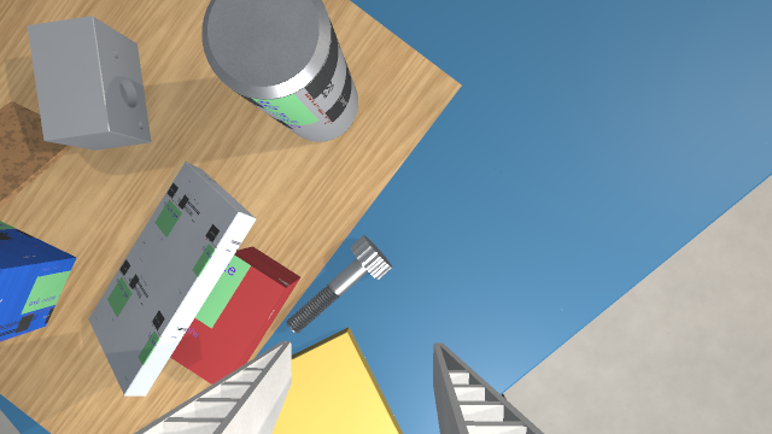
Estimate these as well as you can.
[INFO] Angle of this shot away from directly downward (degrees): 2
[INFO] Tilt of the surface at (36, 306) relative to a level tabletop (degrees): 90
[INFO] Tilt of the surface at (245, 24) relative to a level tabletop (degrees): 0
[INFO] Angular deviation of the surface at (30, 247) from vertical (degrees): 0
